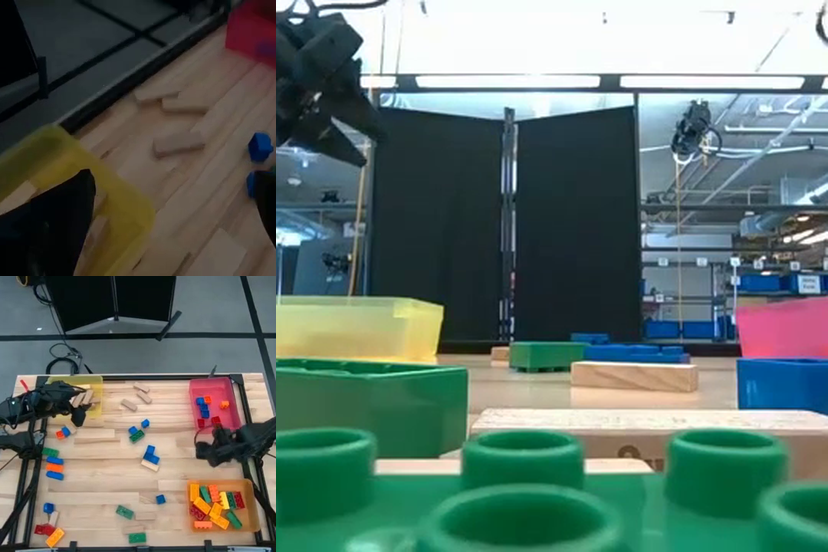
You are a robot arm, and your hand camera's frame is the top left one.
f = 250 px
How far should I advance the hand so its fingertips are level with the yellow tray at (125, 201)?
167 mm
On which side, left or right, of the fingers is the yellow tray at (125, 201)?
Left
